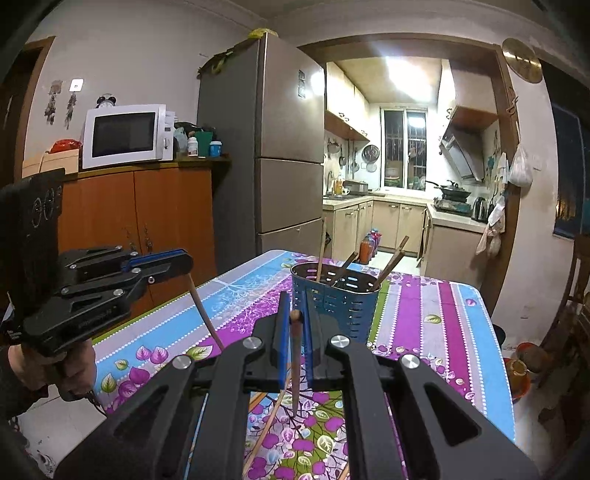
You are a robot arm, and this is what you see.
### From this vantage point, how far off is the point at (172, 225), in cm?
Seen from the camera, the point at (172, 225) lies at a depth of 88.6cm.

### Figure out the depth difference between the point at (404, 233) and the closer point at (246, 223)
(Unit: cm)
The point at (404, 233) sits deeper in the scene than the point at (246, 223), by 181.9cm.

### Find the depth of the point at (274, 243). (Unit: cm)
The distance between the lens and the point at (274, 243) is 111.3cm.

